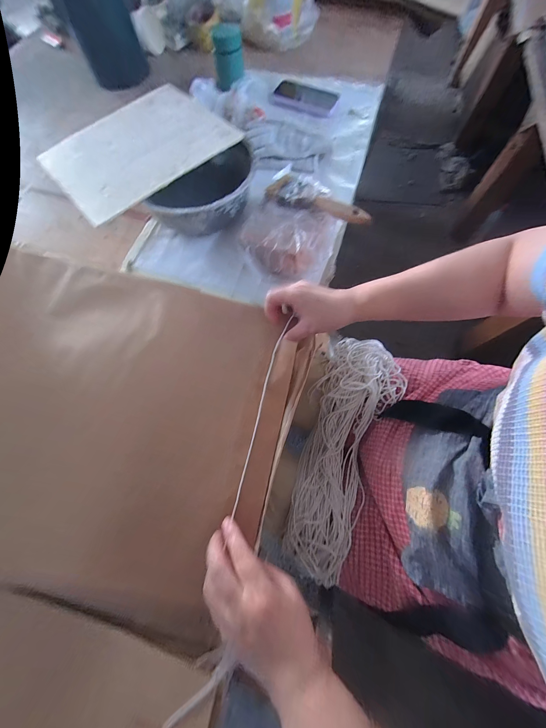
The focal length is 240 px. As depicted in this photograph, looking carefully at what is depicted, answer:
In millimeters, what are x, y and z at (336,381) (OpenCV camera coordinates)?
(107, 30, 409)

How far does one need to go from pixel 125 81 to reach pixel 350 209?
2.451ft

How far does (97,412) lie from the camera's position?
0.961ft

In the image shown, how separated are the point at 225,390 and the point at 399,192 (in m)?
1.609

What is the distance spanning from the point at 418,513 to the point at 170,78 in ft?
3.629

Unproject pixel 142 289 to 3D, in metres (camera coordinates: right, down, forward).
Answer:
(-0.190, -0.109, 0.353)

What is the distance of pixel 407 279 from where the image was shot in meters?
0.301

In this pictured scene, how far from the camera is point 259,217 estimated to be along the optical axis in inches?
15.22

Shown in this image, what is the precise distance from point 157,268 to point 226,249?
0.124m

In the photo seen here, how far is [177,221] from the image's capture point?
38.6cm

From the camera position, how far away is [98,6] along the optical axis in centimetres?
52.4

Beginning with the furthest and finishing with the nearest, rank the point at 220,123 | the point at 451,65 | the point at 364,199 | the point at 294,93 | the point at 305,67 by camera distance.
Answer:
the point at 451,65
the point at 364,199
the point at 305,67
the point at 294,93
the point at 220,123

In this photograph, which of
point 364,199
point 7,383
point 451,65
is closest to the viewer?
point 7,383

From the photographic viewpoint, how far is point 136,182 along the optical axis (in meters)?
0.388

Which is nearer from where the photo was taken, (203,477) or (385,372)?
(203,477)

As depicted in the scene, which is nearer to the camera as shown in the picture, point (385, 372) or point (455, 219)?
point (385, 372)

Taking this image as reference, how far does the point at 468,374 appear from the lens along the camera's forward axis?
35.5cm

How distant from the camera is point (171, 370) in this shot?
312mm

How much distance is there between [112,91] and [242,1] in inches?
16.57

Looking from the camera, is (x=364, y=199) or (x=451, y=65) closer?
(x=364, y=199)

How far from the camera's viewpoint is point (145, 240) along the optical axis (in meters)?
0.444

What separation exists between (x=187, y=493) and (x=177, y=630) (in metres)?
0.128

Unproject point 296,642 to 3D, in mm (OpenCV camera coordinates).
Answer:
(20, 235, 204)
